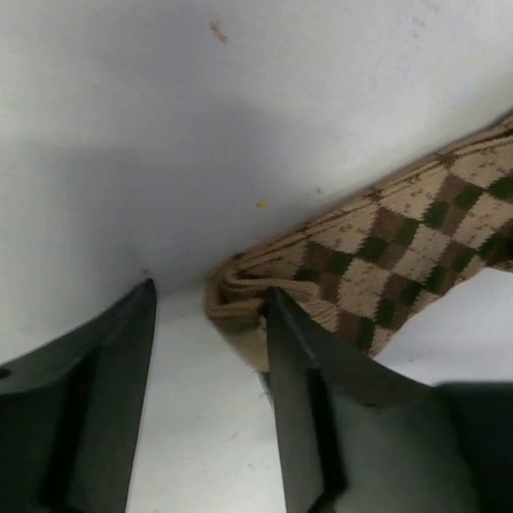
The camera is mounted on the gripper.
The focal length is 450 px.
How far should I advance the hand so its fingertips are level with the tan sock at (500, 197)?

47 millimeters forward.

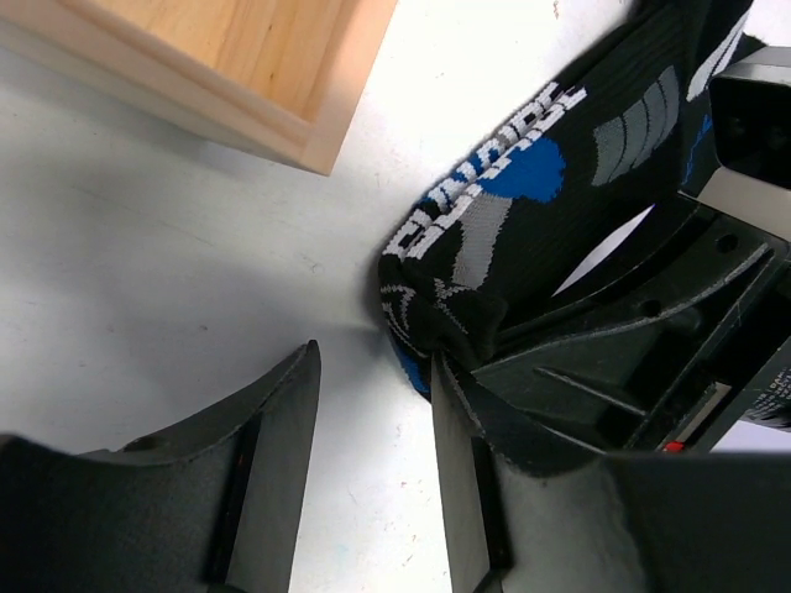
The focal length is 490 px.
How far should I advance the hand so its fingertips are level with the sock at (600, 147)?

93 millimeters forward.

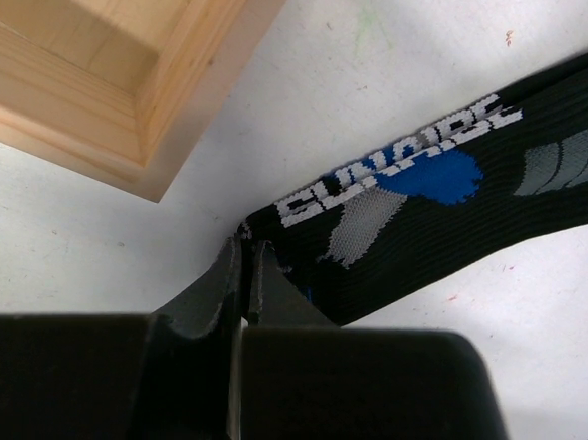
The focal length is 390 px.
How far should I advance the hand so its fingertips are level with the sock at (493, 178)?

36 millimeters forward.

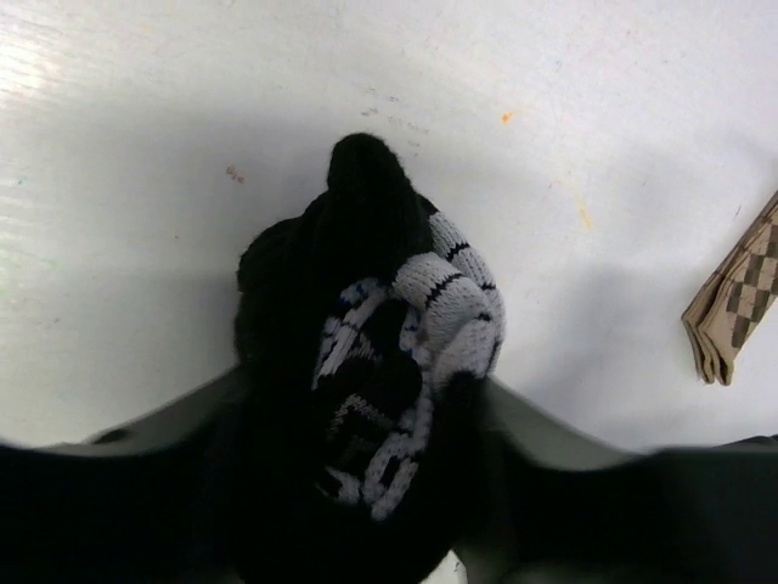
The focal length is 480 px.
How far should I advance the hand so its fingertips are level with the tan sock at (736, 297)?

119 millimeters forward.

